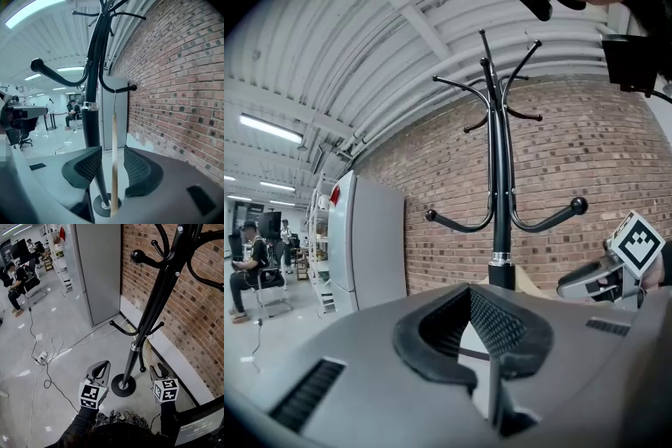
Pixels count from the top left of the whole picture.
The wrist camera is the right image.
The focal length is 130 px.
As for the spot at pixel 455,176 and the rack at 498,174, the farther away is the spot at pixel 455,176.
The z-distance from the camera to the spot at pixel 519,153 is 80.4 centimetres.
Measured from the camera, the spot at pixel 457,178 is 105.9 centimetres away.
